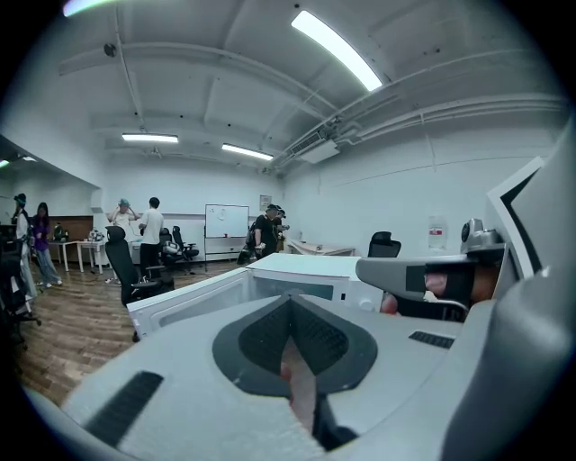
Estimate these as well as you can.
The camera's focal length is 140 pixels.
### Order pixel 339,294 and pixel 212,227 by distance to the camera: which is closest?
Pixel 339,294.

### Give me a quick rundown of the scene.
It's a wide fisheye view of a large white-walled room with strip lights and pipes along the ceiling. Several people are standing toward the back and left, among black office chairs, tables and a whiteboard. A white boxy appliance sits just beyond the grey gripper in the foreground.

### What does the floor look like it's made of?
It looks like brown wood planks or a wood-look laminate.

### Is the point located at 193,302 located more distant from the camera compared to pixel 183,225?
No.

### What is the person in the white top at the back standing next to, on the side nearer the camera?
They're standing next to a black office chair.

